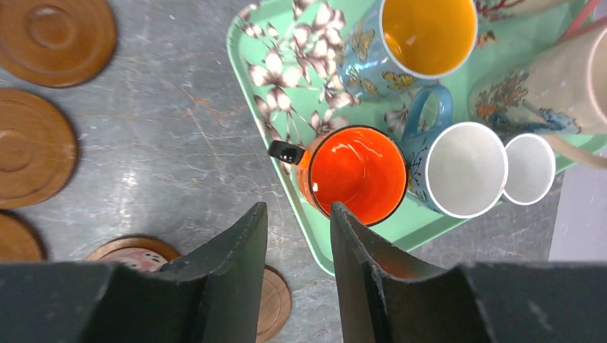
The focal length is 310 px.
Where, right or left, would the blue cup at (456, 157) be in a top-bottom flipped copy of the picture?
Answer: Right.
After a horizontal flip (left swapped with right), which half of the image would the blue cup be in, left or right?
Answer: Left.
